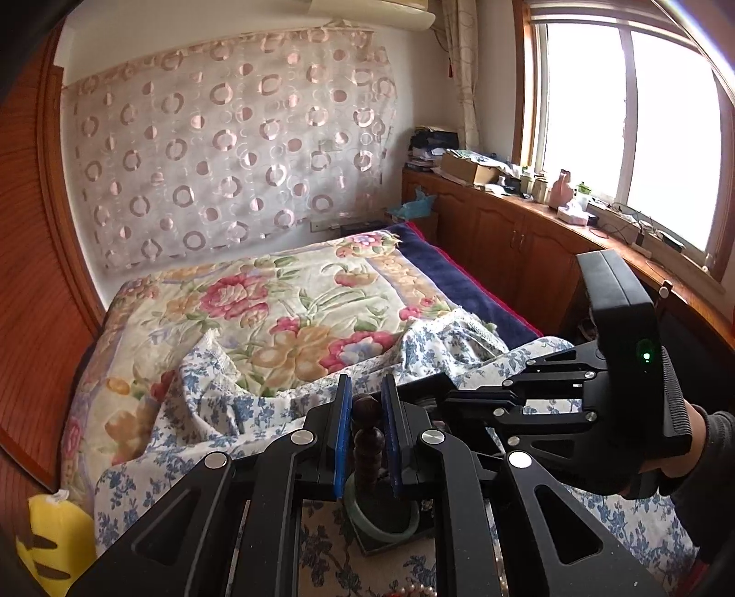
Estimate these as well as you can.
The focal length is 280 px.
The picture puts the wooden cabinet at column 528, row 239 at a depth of 1230 mm.
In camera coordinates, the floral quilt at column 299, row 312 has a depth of 888 mm.
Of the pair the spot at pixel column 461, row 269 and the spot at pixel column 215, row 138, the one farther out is the spot at pixel column 215, row 138.
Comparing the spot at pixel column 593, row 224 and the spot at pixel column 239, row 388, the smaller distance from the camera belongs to the spot at pixel column 239, row 388.
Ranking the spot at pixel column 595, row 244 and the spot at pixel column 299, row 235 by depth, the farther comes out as the spot at pixel column 299, row 235.
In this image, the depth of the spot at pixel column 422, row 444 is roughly 77 mm.
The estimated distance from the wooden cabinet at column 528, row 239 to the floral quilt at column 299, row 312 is 1151 mm.
